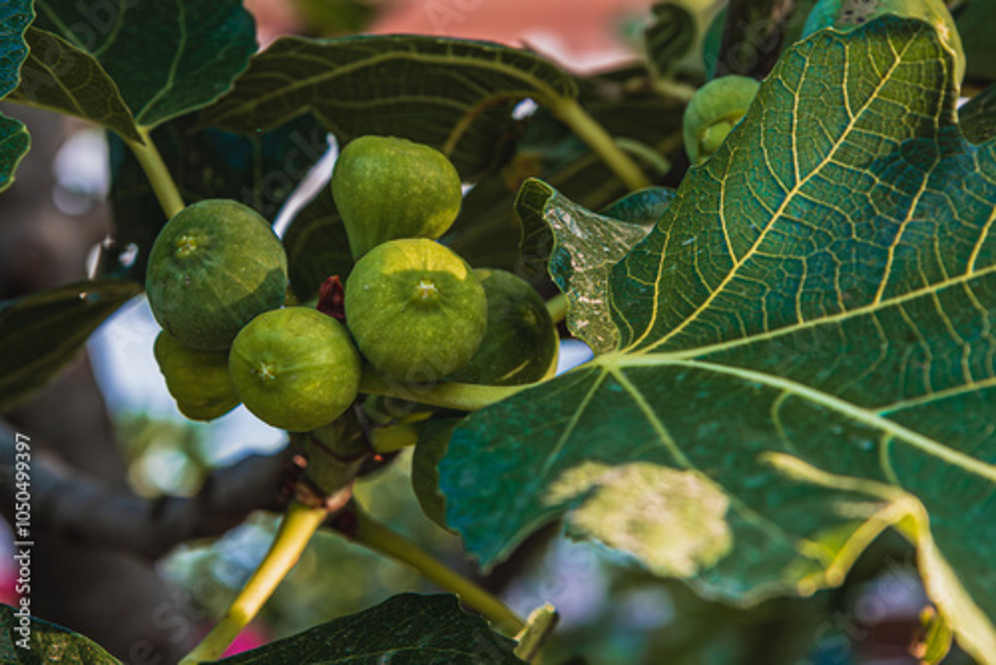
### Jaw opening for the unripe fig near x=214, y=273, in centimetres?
3.8 centimetres

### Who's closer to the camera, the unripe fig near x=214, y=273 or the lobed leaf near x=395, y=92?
The unripe fig

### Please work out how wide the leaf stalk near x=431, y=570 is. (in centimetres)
0.6 centimetres

